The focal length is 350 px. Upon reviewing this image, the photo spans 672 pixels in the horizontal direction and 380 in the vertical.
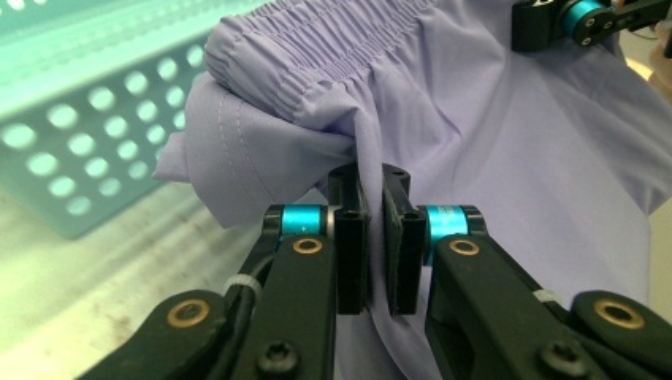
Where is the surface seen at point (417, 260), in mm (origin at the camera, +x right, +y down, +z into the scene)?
(19, 17, 82)

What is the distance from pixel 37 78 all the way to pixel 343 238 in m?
0.278

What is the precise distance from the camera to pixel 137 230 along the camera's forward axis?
0.181 meters

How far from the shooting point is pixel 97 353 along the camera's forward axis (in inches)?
5.74

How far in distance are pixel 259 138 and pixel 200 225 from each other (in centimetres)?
9.9

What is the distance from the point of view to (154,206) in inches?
7.50

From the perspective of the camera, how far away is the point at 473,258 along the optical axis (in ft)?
0.226

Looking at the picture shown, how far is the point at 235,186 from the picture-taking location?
122 mm

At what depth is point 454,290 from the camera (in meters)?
0.065

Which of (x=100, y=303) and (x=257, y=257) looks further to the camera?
(x=100, y=303)

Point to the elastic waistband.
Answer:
(349, 51)

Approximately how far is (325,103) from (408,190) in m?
0.035

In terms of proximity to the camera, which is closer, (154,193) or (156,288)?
(156,288)

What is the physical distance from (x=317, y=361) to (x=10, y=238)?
203 millimetres

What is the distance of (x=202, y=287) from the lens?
168 mm

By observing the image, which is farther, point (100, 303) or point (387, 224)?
point (100, 303)

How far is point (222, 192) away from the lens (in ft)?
0.411

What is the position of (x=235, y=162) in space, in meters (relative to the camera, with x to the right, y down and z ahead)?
(-0.034, -0.009, 0.116)
